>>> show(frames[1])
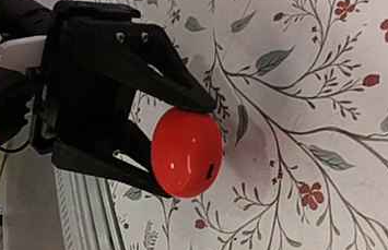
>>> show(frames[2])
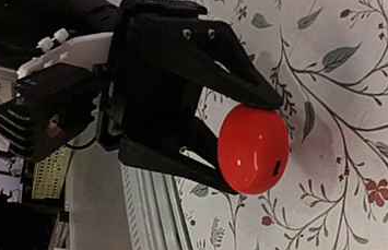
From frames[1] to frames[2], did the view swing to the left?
yes
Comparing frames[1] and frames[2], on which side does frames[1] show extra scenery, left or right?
right
